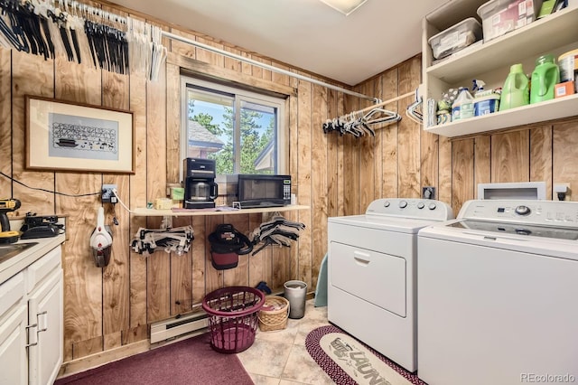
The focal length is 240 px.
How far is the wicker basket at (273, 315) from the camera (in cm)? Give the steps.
Opposite edges: (273, 294), (273, 331)
Real size ~ 29.3 cm
Apparent size = 331 - 294 = 37 px
Depth = focal length * real size / apparent size = 240 * 29.3 / 37 = 190.1 cm
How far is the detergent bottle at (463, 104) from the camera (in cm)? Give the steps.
Opposite edges: (462, 87), (462, 119)
Real size ~ 21.0 cm
Apparent size = 119 - 87 = 32 px
Depth = focal length * real size / apparent size = 240 * 21.0 / 32 = 157.5 cm
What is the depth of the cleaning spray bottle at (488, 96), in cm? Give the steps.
Opposite edges: (478, 79), (478, 116)
Real size ~ 22.7 cm
Apparent size = 116 - 79 = 37 px
Depth = focal length * real size / apparent size = 240 * 22.7 / 37 = 147.2 cm
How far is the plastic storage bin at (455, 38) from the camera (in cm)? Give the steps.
Opposite edges: (431, 50), (481, 25)
Real size ~ 37.6 cm
Apparent size = sqrt((481 - 431)**2 + (50 - 25)**2) = 56 px
Depth = focal length * real size / apparent size = 240 * 37.6 / 56 = 161.1 cm
